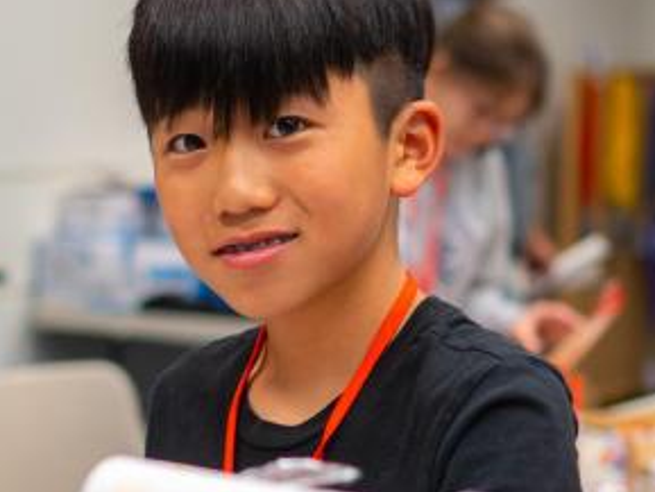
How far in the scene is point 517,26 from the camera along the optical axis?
111 inches

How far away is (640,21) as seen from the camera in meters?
7.35

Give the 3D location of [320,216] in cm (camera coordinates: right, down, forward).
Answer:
(0, -2, 97)

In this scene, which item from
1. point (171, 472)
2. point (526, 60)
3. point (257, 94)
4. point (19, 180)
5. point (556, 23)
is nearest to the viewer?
point (171, 472)

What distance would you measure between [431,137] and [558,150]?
571 cm

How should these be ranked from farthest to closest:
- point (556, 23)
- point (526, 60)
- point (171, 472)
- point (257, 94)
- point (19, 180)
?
point (556, 23) > point (19, 180) > point (526, 60) > point (257, 94) > point (171, 472)

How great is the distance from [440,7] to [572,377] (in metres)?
2.14

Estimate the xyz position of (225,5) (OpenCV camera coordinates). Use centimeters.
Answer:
(-6, -14, 98)

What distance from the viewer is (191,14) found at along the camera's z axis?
990 millimetres

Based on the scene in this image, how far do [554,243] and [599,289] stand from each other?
316 mm

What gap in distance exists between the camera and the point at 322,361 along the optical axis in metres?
1.07

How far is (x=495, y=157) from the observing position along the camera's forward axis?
3273 mm

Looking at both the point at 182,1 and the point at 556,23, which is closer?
the point at 182,1

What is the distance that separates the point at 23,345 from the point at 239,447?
3.64 m

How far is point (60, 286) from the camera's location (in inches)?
181

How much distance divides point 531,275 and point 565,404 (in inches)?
141

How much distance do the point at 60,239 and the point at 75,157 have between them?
1.02ft

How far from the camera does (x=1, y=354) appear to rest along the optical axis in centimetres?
455

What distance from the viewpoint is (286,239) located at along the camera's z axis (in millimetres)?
966

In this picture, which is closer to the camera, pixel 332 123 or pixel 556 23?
pixel 332 123

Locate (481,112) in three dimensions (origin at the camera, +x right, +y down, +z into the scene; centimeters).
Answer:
(25, -22, 282)

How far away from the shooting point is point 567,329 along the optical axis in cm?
275

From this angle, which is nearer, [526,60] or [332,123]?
[332,123]
